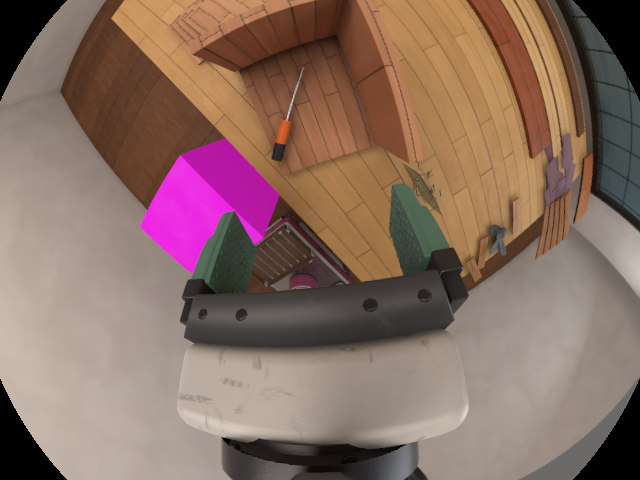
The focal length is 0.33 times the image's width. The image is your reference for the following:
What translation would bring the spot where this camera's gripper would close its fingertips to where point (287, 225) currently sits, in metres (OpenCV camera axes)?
(-0.219, -0.086, 1.291)

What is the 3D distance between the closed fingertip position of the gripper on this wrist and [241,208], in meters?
0.25

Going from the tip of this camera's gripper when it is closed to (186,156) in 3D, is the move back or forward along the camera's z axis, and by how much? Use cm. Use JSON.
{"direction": "forward", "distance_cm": 14.1}

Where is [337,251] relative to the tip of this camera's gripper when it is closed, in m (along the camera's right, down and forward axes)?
(0.082, 0.065, 0.814)

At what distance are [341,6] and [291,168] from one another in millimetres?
550

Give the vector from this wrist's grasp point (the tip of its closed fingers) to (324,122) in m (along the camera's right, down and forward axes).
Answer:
(0.018, -0.379, 0.494)

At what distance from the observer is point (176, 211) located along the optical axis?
31.2 centimetres

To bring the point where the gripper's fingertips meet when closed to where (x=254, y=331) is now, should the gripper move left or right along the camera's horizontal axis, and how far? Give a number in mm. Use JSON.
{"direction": "left", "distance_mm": 18}

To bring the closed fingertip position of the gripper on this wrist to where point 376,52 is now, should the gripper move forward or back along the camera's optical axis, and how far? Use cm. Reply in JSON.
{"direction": "forward", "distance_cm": 16.0}

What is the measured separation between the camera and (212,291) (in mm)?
93

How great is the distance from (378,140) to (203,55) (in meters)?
0.55

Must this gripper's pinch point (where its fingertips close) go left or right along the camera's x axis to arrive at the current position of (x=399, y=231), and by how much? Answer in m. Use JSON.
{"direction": "right", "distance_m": 0.047}

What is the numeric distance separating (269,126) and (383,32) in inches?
18.69

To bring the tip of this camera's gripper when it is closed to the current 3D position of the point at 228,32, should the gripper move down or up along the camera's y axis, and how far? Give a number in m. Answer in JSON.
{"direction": "up", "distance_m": 0.410}

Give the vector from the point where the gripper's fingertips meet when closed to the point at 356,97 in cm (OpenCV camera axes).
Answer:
(12.3, -45.7, 44.5)

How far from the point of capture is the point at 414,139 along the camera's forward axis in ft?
1.25

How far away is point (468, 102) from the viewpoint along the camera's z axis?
561 millimetres

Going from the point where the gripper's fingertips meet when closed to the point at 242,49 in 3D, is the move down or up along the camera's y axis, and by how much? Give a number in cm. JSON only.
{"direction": "up", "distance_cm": 47.6}

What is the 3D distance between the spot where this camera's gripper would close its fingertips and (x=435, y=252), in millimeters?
76

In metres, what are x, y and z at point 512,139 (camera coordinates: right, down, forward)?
(0.919, -0.480, 0.618)
